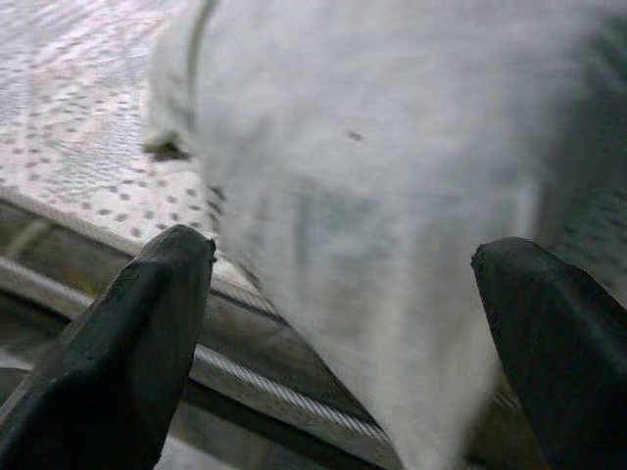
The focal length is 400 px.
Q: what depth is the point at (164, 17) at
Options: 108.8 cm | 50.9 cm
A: 50.9 cm
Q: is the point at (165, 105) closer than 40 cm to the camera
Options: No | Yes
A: Yes
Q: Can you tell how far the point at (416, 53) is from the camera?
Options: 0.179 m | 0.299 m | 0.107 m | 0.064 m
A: 0.179 m
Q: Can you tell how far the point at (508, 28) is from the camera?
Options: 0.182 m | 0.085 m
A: 0.182 m
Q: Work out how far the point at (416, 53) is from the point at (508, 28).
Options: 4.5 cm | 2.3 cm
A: 4.5 cm
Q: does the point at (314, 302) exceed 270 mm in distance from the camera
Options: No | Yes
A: No
